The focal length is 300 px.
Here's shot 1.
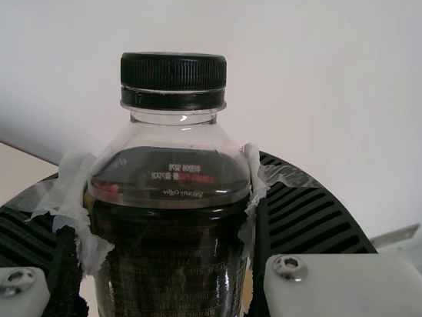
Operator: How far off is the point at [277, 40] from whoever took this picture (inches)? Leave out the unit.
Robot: 20.5
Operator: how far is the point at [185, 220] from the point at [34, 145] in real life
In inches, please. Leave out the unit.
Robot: 24.9
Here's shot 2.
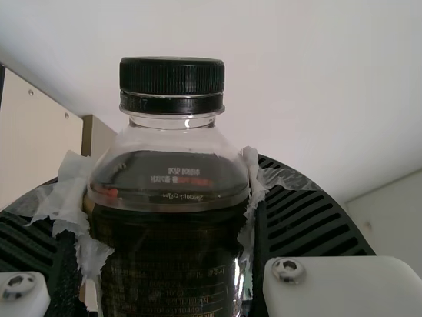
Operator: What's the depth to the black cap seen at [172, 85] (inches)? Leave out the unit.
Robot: 3.6
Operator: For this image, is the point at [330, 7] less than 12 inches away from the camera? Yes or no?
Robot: no
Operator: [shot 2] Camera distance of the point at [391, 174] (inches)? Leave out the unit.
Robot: 53.8
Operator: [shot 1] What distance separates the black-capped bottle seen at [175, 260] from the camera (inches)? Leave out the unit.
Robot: 3.6
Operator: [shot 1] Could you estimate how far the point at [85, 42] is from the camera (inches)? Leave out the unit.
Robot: 18.1
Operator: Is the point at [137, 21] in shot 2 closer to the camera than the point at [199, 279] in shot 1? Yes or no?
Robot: no
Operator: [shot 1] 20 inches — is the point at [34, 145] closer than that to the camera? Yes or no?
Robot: no
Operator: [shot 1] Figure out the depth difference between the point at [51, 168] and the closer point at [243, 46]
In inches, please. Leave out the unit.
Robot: 3.8
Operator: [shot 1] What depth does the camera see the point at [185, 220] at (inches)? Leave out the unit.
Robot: 3.4
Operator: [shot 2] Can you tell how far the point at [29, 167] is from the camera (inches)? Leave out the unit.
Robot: 24.8
